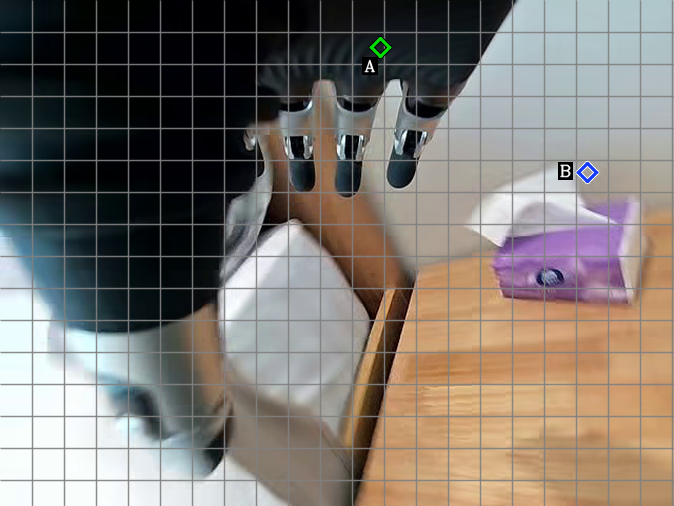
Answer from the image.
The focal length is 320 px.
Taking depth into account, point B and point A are 21.3 inches apart.
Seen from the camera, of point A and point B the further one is point B.
